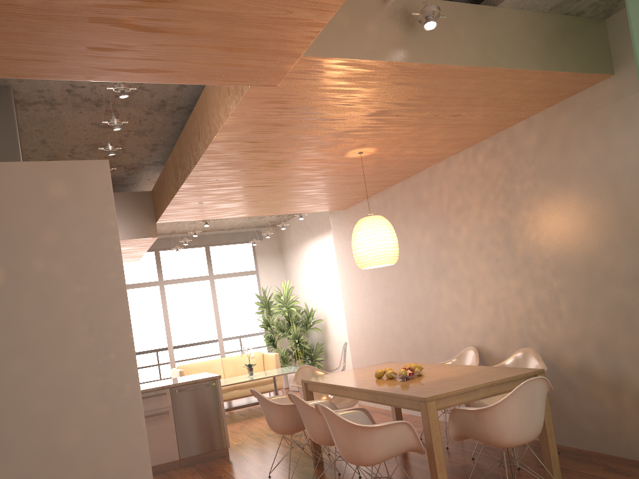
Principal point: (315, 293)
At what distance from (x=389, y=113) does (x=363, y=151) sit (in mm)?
928

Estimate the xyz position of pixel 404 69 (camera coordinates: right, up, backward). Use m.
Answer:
(0.53, 1.32, -3.26)

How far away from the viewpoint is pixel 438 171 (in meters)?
5.78

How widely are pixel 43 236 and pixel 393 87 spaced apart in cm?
228

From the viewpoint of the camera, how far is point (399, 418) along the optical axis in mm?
5679

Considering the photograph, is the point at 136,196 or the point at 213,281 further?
the point at 213,281

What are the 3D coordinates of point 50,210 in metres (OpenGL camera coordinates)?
(-1.15, 0.36, -2.39)

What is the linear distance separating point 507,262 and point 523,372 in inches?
57.3

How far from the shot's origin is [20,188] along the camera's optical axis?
7.69 ft

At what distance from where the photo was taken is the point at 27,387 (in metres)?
2.29

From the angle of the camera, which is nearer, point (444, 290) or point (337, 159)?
point (337, 159)

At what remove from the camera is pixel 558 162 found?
14.5 feet

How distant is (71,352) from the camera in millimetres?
2370

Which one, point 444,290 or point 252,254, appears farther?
point 252,254

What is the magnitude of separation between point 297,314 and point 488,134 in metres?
5.91

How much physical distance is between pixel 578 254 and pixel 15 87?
4449 mm

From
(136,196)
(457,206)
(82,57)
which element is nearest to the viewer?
(82,57)

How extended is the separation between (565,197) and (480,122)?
0.92 m

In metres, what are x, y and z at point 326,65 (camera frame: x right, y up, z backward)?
(0.06, 1.26, -3.05)

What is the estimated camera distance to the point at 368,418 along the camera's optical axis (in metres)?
4.02

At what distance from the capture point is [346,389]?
4.52m

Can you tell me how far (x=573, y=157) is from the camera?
4.28 meters

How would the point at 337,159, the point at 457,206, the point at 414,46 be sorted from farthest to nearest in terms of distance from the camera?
1. the point at 457,206
2. the point at 337,159
3. the point at 414,46
